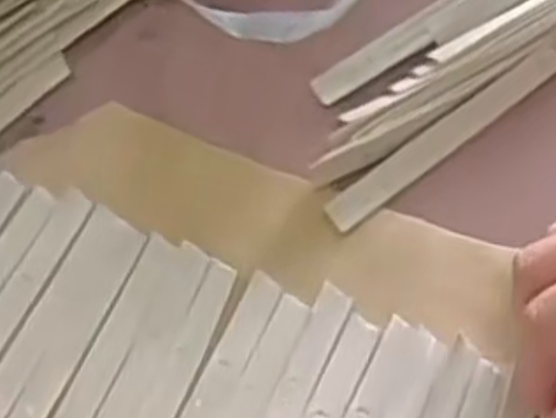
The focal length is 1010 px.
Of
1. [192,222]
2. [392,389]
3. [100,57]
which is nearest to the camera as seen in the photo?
[392,389]

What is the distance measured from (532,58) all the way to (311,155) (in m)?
0.099

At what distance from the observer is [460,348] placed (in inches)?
14.02

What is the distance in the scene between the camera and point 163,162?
0.405 metres

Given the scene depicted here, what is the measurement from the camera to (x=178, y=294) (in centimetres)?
38.0

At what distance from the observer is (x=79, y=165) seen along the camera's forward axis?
0.409 metres

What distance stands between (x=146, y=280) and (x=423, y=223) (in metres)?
0.106

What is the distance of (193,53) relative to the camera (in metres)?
0.434

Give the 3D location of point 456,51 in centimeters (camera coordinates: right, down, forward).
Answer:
(7.3, -6.4, 40.9)

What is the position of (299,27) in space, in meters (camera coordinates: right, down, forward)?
(0.008, -0.071, 0.398)

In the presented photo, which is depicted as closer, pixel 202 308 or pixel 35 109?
pixel 202 308

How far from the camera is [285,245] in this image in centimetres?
38.6

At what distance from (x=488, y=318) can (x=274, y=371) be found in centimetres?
7.9

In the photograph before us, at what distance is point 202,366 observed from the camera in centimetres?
36.5

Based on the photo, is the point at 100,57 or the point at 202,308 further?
the point at 100,57

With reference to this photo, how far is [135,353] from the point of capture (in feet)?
1.218

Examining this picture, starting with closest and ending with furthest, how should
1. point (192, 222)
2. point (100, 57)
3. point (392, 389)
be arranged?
point (392, 389)
point (192, 222)
point (100, 57)

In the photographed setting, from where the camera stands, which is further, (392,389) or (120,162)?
(120,162)

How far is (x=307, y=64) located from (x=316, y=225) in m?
0.073

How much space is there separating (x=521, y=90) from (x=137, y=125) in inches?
6.12

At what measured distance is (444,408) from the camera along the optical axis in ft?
1.139

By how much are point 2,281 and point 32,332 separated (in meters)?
0.025

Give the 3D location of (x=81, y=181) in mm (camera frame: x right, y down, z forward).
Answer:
(-76, -11, 406)
